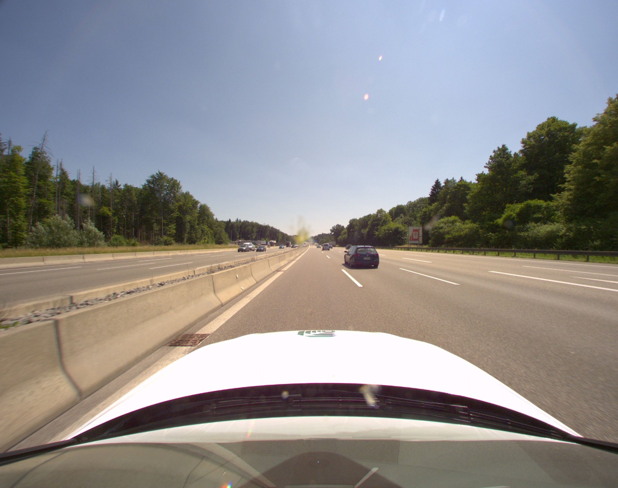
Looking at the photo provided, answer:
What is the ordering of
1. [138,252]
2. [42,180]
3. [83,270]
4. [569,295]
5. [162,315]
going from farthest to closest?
[42,180]
[138,252]
[83,270]
[569,295]
[162,315]

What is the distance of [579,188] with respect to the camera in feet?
77.6

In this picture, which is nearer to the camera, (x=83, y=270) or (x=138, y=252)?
(x=83, y=270)

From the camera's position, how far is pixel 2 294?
315 inches

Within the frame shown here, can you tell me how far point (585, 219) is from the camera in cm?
2204

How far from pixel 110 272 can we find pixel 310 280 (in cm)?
1386

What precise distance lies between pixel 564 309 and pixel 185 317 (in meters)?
8.00

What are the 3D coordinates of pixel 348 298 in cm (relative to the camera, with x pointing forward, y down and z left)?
(658, 156, -102)

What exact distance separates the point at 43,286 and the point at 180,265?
998 cm

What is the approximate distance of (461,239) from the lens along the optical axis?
39293 mm

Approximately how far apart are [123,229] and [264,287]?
314ft

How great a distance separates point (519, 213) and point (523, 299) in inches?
1219

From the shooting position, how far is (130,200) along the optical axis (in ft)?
253

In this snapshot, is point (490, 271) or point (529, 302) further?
point (490, 271)

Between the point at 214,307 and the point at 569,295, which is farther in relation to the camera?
the point at 569,295

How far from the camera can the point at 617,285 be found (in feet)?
25.0

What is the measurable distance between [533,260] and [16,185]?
2886 inches

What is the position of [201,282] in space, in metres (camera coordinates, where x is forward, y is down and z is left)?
(5.26, 0.89, 2.54)

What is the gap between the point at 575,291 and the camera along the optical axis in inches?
272

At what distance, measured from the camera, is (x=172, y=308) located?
4.13 metres

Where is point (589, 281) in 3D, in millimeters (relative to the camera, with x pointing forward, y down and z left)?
(8511, 1413, -10177)

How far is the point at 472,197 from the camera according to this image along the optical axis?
42833mm

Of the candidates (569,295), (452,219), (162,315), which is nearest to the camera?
(162,315)
